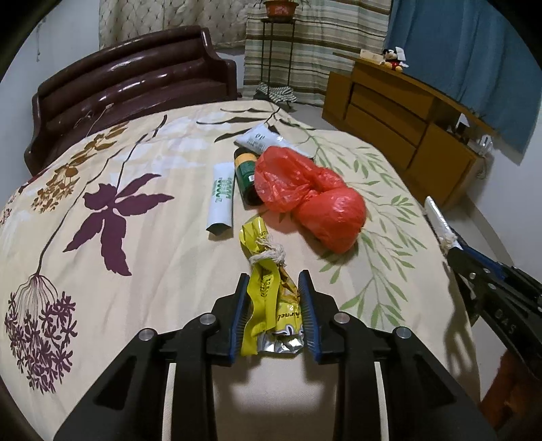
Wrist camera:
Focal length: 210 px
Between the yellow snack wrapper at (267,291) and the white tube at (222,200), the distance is 8.6 centimetres.
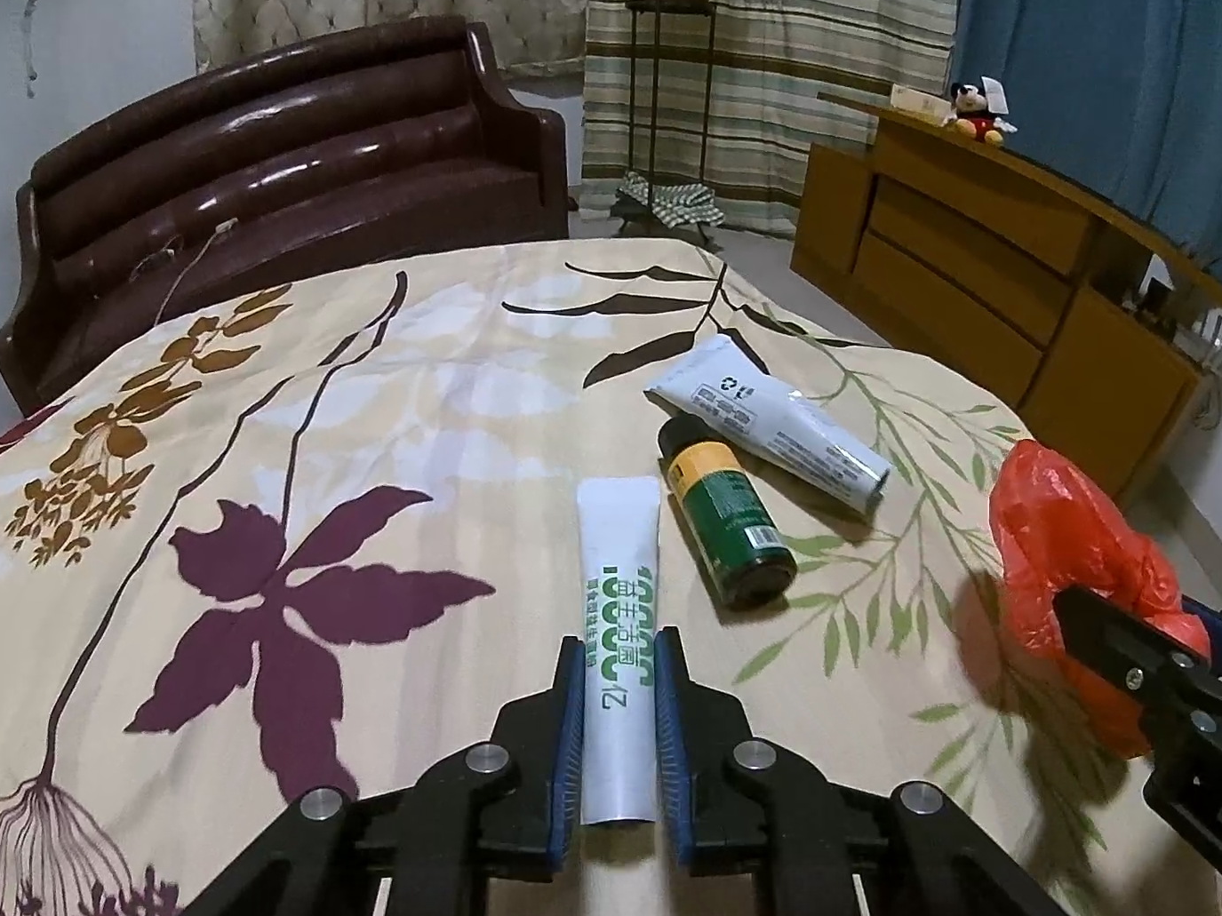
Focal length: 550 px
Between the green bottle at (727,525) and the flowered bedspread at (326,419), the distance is 17.0 centimetres.
